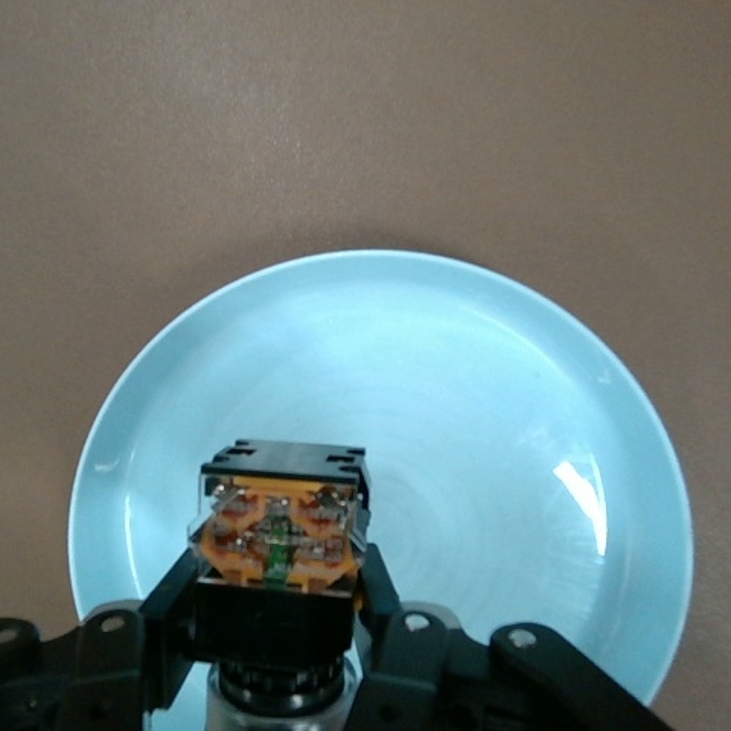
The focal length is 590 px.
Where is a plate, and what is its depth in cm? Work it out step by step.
Position in the image: (529, 491)
Edges: (99, 411), (687, 500)
Size in pixels = √((687 - 99)² + (500 - 411)²) = 595 px
Real size ≈ 17.4 cm
Distance = focal length × real size / size in pixels = 590 × 17.4 / 595 = 17.3 cm
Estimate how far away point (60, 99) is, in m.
0.187
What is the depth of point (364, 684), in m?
0.091
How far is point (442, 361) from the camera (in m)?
0.182
